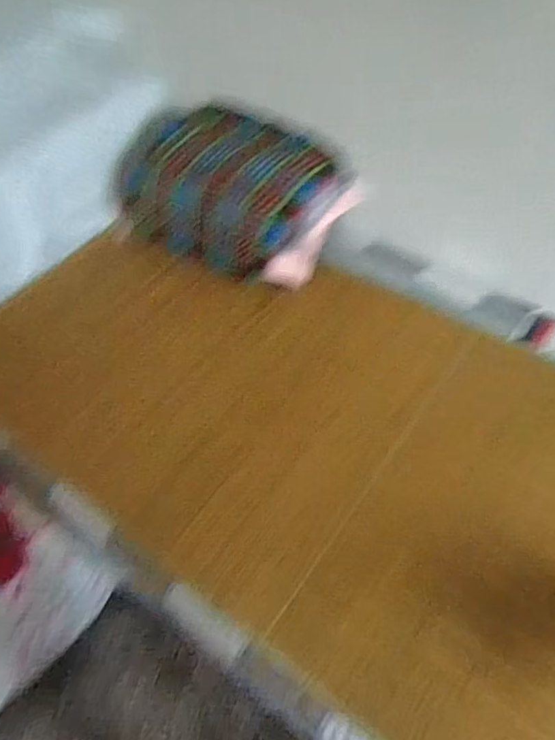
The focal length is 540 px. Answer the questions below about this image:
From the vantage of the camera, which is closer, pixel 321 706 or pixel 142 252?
pixel 321 706

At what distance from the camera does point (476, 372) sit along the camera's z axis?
3.646 ft

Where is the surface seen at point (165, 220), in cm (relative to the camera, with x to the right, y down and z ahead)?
(-28.5, -38.8, 139.0)

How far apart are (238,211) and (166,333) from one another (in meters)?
0.332

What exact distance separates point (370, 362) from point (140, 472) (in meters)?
0.525

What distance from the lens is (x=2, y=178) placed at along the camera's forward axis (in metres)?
1.344

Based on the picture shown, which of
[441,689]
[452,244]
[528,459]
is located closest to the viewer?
[441,689]

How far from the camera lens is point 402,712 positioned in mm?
785

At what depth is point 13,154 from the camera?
1.357 metres

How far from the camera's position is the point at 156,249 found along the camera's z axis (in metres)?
1.418

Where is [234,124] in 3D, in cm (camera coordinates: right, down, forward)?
(-10.8, -63.2, 136.4)

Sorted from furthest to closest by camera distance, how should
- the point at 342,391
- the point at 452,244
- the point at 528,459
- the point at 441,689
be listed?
the point at 452,244 → the point at 342,391 → the point at 528,459 → the point at 441,689

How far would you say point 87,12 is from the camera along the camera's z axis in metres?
1.354

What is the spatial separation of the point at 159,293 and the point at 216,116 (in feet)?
1.645

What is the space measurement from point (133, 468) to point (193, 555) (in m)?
0.216

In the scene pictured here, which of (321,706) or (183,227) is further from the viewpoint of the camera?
(183,227)

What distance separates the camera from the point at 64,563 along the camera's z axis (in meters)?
1.125

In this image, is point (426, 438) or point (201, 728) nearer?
point (426, 438)

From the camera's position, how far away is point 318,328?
1.252 meters

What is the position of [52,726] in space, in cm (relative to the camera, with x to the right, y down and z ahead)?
(-46.5, 74.1, 120.0)

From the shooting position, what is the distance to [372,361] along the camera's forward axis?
117.6 centimetres

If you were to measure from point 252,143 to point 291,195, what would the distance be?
0.195m

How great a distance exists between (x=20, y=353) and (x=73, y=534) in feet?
1.389
